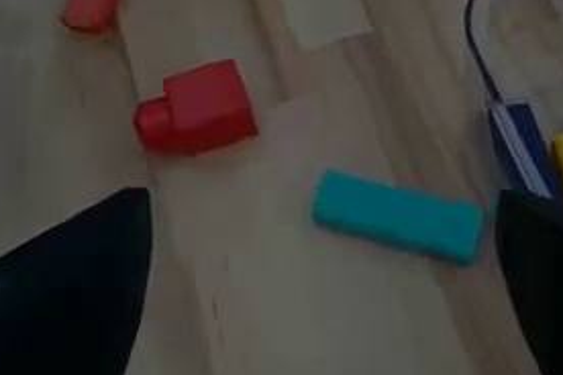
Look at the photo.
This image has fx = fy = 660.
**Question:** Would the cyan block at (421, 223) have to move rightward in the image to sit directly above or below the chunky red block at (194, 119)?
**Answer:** no

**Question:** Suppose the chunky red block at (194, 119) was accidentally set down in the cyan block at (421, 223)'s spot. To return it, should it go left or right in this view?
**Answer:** left

